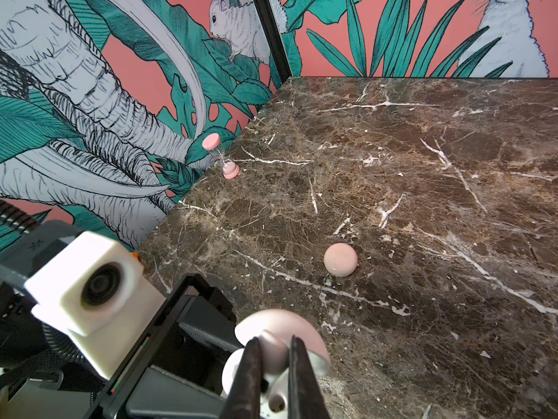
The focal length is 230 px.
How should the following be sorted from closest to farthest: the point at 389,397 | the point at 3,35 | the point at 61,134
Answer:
1. the point at 389,397
2. the point at 3,35
3. the point at 61,134

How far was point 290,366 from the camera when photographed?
0.241 ft

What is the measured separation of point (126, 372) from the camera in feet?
0.42

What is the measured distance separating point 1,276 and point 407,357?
13.86 inches

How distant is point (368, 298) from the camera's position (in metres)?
0.33

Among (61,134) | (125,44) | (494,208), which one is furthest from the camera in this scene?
(125,44)

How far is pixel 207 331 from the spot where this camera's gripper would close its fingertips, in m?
0.06

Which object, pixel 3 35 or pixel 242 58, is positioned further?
pixel 242 58

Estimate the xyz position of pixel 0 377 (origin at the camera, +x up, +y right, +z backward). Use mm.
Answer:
(-99, -177, -139)

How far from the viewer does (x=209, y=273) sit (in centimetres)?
45.0

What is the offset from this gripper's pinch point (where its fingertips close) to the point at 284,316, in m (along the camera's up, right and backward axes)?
(0.004, 0.007, -0.021)

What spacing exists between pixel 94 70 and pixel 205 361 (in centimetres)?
56.2

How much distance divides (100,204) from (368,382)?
0.62m

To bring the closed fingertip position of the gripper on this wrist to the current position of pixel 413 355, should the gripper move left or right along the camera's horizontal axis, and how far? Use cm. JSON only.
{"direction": "right", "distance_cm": 16.1}

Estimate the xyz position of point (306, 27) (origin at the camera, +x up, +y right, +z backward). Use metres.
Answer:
(0.464, 0.074, -0.658)

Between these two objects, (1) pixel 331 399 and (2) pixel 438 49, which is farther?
(2) pixel 438 49

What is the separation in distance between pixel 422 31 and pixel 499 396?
0.59m

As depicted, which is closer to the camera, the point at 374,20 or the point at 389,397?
the point at 389,397

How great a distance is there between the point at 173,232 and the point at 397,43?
664mm

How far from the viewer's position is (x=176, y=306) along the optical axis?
154 mm

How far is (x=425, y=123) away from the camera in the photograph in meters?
0.46

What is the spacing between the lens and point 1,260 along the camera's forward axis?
0.311ft

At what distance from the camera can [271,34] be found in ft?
2.37

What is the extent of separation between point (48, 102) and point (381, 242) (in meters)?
0.63

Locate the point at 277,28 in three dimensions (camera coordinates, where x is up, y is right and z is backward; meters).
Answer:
(0.502, -0.007, -0.715)

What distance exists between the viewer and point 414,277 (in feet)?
1.05

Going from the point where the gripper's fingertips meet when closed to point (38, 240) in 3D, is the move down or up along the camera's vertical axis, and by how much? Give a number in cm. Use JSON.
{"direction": "up", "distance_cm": 4.0}
